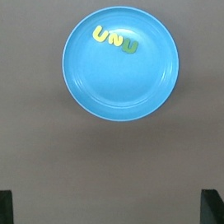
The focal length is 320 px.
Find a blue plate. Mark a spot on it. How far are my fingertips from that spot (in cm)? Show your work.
Where the fingertips would meet: at (107, 196), depth ≈ 16.4 cm
Blue plate: at (109, 89), depth ≈ 56.8 cm
Forward = object depth - fingertip depth = 56.8 - 16.4 = 40.4 cm
Right of the fingertips ≈ -2.3 cm
Down from the fingertips ≈ -3.9 cm
Distance = √(forward² + right² + down²) = √(40.4² + (-2.3)² + (-3.9)²) = 40.7 cm
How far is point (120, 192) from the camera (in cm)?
61.2
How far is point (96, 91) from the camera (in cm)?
56.7
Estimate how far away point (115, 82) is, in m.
0.566
